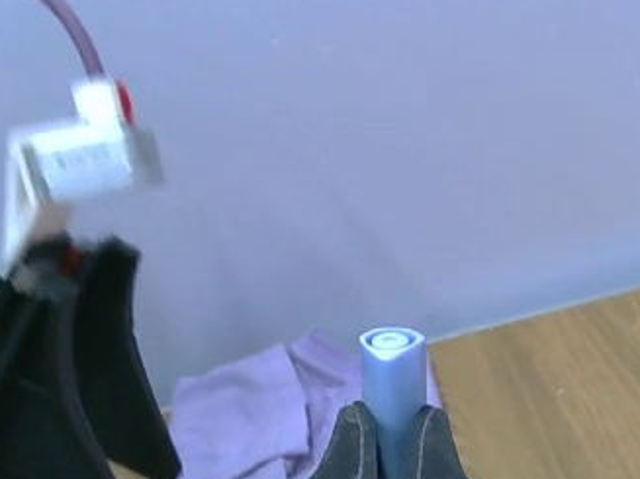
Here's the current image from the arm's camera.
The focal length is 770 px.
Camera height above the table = 15.3 inches.
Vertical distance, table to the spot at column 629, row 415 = 0.0 inches.
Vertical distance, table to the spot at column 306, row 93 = 8.2 inches.
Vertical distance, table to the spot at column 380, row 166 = 5.5 inches.
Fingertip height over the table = 11.3 inches.
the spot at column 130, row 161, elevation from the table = 11.3 inches.
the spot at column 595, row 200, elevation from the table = 2.5 inches.
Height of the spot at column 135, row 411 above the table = 6.1 inches.
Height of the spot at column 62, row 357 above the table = 9.5 inches.
